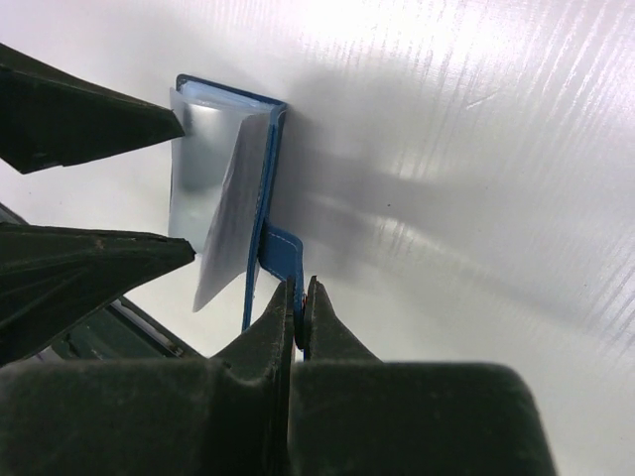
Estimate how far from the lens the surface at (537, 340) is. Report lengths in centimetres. 17 cm.
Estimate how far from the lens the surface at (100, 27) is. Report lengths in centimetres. 27 cm.
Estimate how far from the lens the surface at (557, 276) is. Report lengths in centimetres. 16 cm.
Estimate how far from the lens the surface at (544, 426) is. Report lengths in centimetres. 18 cm.
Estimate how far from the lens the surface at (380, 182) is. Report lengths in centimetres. 19 cm.
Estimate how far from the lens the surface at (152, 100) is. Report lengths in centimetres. 26 cm.
